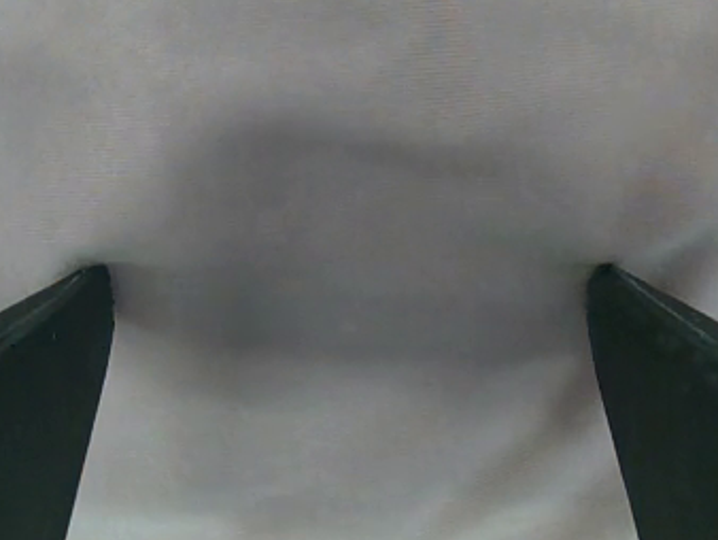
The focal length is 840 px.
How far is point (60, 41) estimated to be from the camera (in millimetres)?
133

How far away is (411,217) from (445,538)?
0.074 meters

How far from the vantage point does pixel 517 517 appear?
177 mm

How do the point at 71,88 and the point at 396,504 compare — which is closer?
the point at 71,88

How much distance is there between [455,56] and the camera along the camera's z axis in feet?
0.435

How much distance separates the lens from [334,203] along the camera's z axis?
14.5cm

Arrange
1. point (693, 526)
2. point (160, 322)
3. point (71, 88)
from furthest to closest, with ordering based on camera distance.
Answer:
point (160, 322) → point (71, 88) → point (693, 526)

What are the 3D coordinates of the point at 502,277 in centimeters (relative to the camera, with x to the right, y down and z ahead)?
(2.6, 0.1, 15.1)

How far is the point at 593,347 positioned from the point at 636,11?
5.8cm

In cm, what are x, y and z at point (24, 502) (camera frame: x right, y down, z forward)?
(-4.4, 3.0, 11.3)

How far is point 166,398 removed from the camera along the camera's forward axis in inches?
6.49

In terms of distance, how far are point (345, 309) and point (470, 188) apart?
0.106ft

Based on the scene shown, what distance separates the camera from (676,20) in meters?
0.129

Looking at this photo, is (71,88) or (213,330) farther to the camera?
(213,330)

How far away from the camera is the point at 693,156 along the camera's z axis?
0.458ft

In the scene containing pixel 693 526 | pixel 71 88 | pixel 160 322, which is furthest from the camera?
pixel 160 322

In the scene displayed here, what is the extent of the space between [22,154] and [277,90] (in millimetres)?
46

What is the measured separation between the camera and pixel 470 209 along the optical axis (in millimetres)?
145

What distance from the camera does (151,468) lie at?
173 millimetres

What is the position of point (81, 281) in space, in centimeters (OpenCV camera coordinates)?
(-4.5, 0.2, 13.6)

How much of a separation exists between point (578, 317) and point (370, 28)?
0.214 feet
